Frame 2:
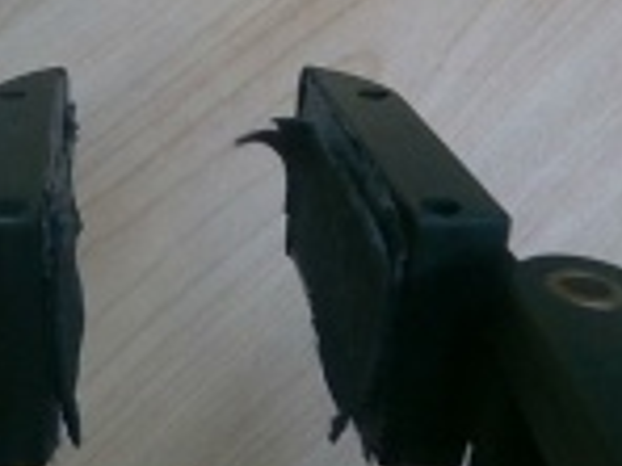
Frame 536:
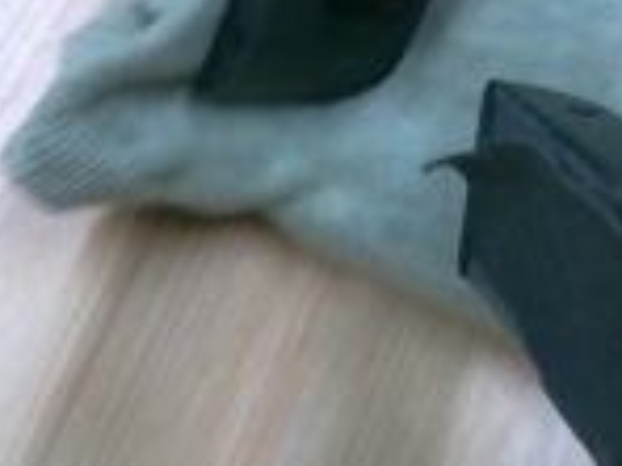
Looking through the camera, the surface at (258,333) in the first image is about 0.164 m away.
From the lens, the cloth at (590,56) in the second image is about 0.109 m away.
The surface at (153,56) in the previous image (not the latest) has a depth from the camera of 0.159 m.
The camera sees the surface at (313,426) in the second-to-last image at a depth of 0.166 m.
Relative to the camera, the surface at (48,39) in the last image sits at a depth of 0.140 m.
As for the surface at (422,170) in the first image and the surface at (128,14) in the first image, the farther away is the surface at (128,14) in the first image.
